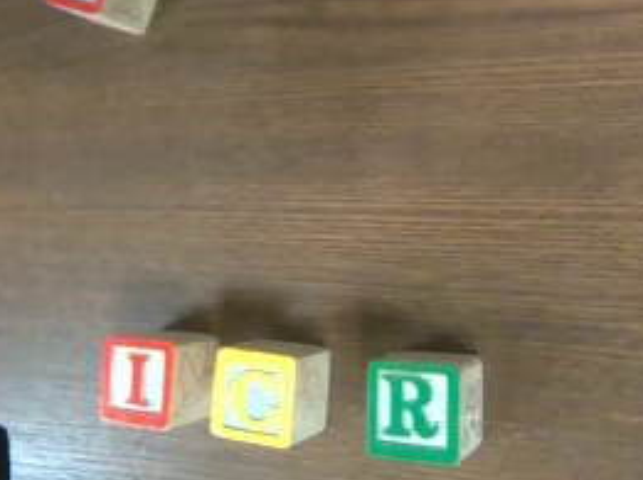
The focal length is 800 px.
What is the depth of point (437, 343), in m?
0.28
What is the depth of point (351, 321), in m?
0.29
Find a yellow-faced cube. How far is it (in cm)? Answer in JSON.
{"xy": [269, 380], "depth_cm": 26.7}
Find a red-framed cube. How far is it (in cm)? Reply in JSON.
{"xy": [153, 397], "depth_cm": 28.2}
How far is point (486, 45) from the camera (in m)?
0.28
